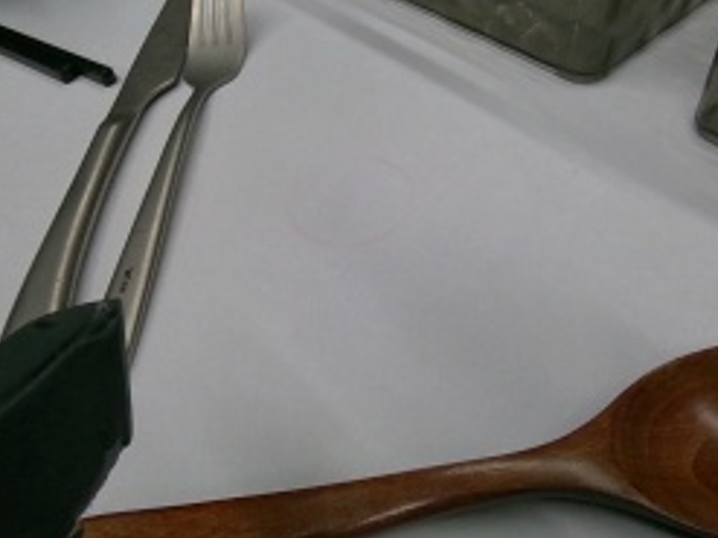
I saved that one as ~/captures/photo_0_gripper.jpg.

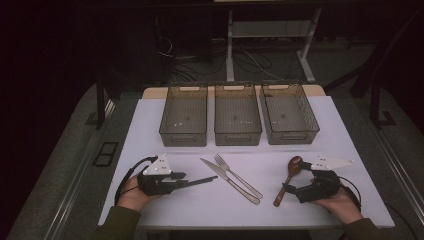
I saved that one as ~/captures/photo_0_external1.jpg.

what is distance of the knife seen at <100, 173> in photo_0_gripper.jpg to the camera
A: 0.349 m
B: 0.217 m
B: 0.217 m
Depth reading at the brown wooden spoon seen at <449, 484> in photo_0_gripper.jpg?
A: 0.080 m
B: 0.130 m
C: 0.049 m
B: 0.130 m
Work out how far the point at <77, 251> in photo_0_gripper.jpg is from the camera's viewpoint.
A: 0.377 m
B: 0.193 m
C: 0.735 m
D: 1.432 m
B: 0.193 m
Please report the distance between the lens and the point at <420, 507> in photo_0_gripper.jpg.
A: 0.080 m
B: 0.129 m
B: 0.129 m
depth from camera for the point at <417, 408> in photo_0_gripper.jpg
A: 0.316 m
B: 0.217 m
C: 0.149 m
C: 0.149 m
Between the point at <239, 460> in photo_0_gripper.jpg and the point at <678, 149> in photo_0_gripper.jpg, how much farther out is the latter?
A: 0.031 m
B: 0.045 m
B: 0.045 m
